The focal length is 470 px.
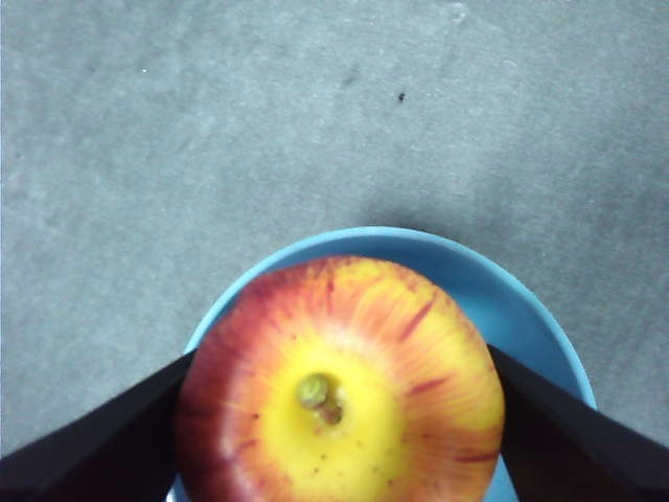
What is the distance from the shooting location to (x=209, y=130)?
0.692 ft

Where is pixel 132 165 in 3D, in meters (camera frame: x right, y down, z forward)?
(-0.094, -0.037, 0.211)

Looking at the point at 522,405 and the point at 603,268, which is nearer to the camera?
the point at 522,405

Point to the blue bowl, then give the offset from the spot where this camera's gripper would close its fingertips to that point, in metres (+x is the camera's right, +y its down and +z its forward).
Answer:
[418, 252], offset (0.023, -0.029, 0.023)

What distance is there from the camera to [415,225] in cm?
19.6

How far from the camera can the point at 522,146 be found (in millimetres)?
197

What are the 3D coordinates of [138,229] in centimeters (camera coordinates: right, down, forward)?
(-8.9, -0.9, 20.6)

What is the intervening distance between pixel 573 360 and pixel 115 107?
0.21m

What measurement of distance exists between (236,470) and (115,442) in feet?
0.07

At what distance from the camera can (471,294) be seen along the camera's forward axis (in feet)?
0.50

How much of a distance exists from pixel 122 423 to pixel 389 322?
5.1 centimetres

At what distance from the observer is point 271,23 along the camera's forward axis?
21.8cm

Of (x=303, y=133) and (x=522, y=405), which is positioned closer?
(x=522, y=405)

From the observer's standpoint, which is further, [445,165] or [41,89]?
[41,89]

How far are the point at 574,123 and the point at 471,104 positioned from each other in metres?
0.04

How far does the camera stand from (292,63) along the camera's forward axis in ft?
0.70

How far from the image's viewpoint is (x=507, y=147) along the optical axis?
198 millimetres

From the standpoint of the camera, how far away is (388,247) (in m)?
0.15
